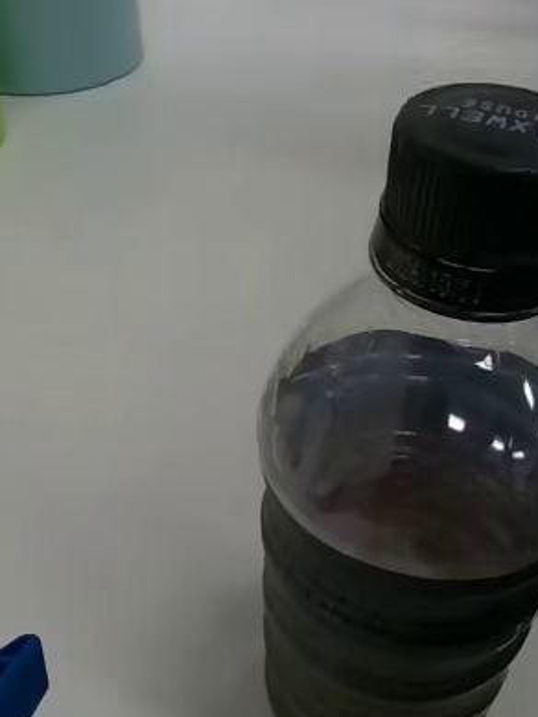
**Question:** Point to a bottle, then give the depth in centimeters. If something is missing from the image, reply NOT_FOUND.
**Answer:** (432, 535), 11.9 centimetres

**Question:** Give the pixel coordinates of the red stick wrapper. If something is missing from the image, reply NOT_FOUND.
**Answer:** NOT_FOUND

